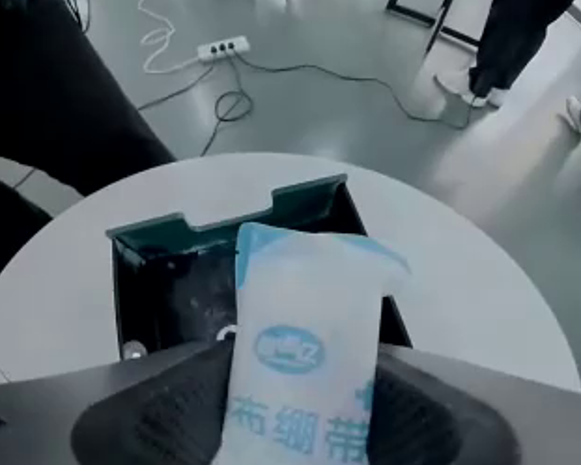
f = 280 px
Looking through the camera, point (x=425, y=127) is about 122 cm away.
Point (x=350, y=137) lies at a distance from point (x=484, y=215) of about 68 cm.
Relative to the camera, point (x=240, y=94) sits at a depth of 126 cm.
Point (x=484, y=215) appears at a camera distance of 107 cm.
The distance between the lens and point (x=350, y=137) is 119 cm.
